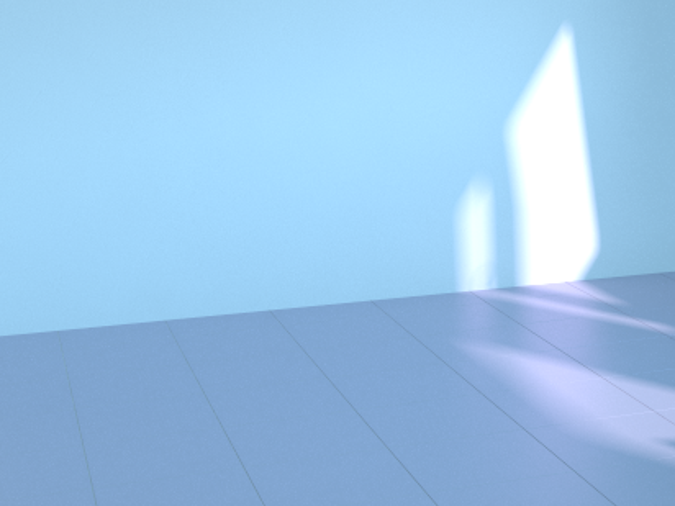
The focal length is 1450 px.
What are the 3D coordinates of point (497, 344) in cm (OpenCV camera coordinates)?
(53, 30, 482)

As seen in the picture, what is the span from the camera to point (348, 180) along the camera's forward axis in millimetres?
5423

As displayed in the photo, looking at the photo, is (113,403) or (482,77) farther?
(482,77)

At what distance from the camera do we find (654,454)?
12.2 feet

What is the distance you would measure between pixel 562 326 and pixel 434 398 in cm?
89

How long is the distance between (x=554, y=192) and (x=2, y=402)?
2.28 meters

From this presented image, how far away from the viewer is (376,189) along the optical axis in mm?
5450

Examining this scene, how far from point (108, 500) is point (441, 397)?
112cm

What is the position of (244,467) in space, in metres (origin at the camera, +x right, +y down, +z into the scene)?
(-0.24, 0.56, 3.79)

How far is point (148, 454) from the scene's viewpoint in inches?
155

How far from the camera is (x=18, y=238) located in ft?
17.2

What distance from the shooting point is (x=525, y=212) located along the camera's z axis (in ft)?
18.3

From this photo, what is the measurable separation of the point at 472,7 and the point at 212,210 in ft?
4.10

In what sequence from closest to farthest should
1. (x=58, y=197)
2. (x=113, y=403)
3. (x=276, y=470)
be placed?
1. (x=276, y=470)
2. (x=113, y=403)
3. (x=58, y=197)

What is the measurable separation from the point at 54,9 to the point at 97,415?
5.25 feet

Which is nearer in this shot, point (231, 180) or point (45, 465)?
point (45, 465)

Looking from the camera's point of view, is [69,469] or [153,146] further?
[153,146]

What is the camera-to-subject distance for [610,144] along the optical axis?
18.5ft

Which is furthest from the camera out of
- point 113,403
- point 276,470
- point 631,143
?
point 631,143

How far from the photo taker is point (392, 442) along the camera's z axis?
3.92 meters

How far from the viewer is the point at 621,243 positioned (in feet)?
18.6

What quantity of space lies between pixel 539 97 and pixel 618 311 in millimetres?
932

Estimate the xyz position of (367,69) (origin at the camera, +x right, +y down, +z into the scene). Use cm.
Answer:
(11, -68, 540)
